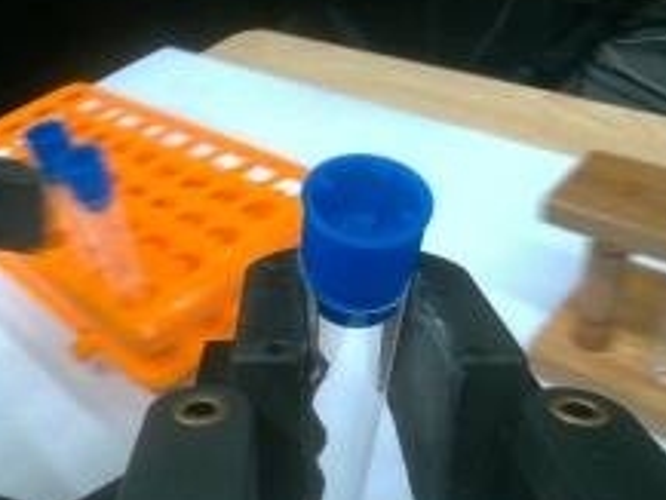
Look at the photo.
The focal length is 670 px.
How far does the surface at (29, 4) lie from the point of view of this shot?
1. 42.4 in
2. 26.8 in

1

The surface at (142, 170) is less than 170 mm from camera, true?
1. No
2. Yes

1

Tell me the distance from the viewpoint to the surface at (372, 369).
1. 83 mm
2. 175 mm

1

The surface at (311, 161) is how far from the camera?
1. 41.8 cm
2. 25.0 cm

1

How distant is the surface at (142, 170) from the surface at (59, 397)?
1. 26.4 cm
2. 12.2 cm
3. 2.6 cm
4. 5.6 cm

2

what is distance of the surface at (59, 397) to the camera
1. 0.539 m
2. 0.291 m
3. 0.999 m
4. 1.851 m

2

